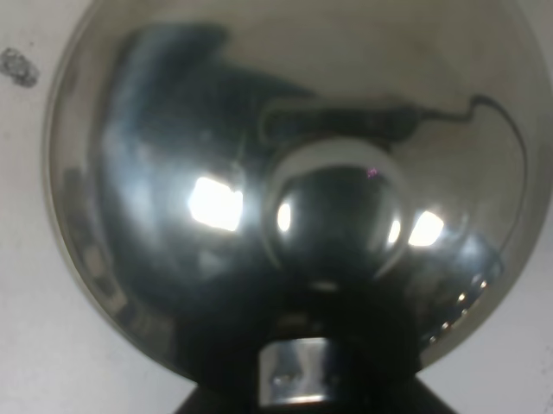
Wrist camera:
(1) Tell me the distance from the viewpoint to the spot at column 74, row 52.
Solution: ~6.1 inches.
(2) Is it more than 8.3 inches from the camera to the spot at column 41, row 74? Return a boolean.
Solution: False
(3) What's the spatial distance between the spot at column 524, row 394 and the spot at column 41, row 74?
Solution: ~7.2 inches.
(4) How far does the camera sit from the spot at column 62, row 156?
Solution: ~6.2 inches.
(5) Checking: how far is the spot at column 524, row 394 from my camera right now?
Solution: ~7.0 inches.
